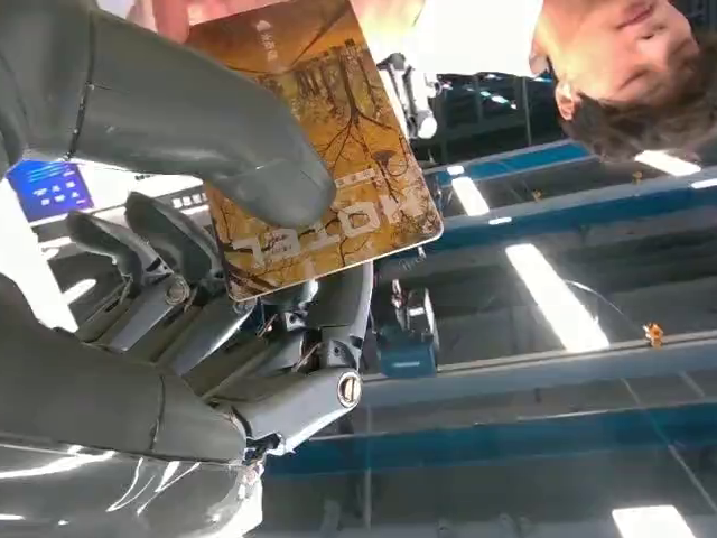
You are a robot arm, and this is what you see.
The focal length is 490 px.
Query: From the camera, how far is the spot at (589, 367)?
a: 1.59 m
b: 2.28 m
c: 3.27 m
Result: b
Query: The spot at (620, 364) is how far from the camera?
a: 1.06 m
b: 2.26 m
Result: b
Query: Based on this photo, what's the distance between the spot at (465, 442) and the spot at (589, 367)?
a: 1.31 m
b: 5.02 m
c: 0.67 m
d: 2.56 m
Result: c
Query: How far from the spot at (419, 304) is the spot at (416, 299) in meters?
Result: 0.03 m
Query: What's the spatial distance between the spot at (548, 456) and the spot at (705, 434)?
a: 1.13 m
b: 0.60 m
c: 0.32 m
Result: b
